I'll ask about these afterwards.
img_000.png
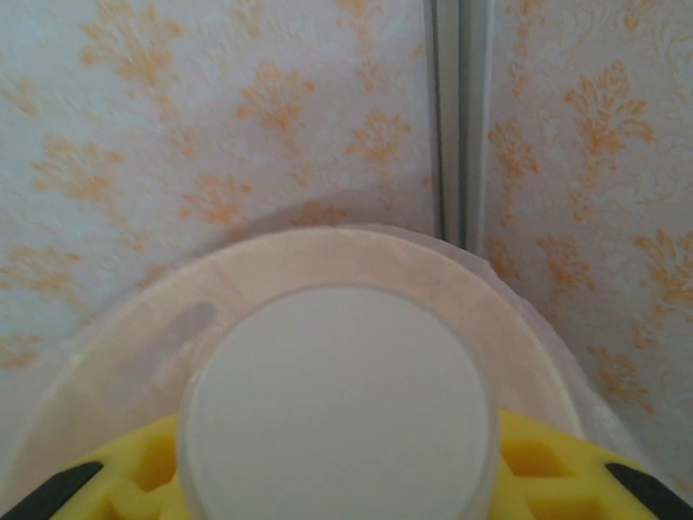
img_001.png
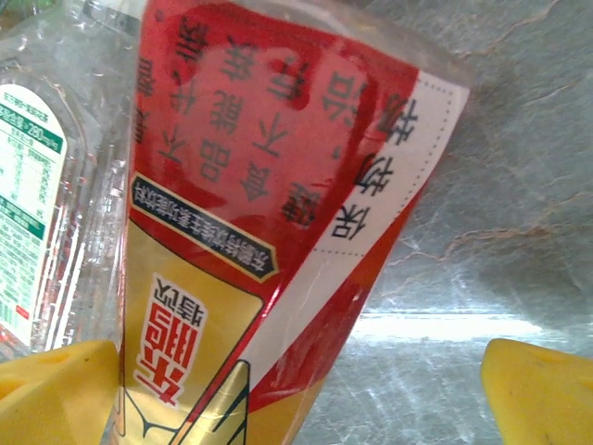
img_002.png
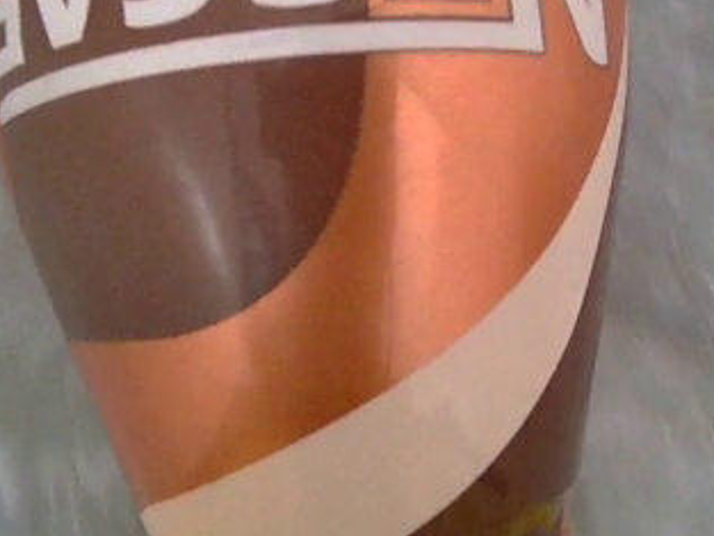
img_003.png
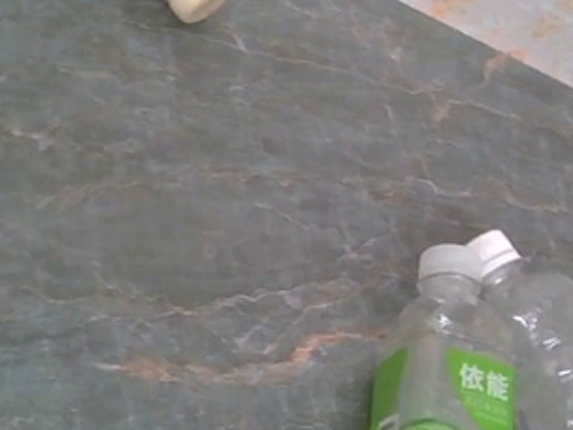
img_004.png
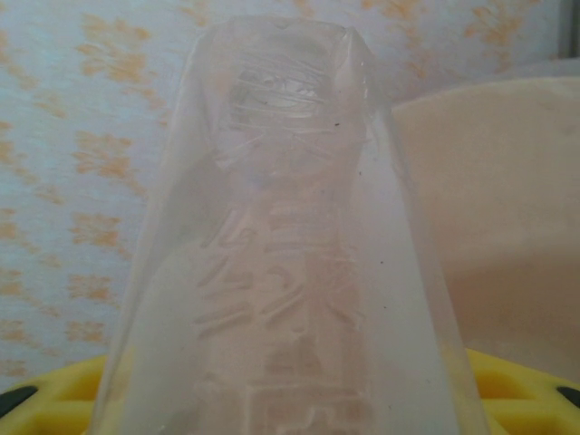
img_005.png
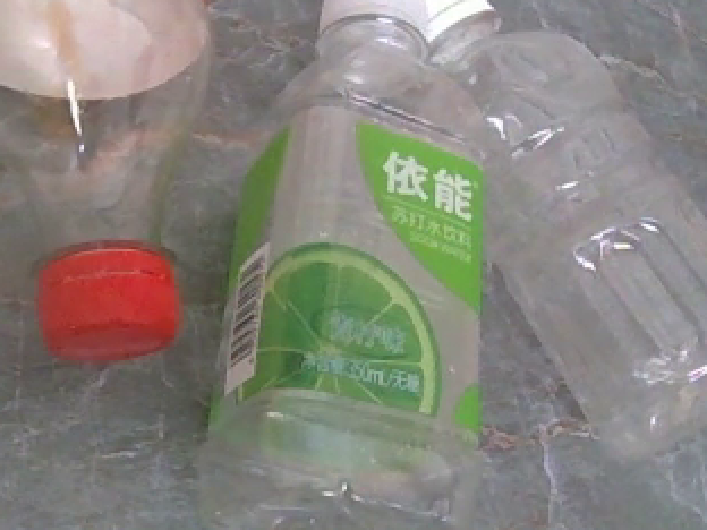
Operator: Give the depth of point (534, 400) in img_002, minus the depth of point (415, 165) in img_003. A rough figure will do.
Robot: -15 inches
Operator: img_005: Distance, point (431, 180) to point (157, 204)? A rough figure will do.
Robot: roughly 3 inches
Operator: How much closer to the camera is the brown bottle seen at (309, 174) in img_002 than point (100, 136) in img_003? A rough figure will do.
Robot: 13 inches
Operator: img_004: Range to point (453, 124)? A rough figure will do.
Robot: roughly 9 inches
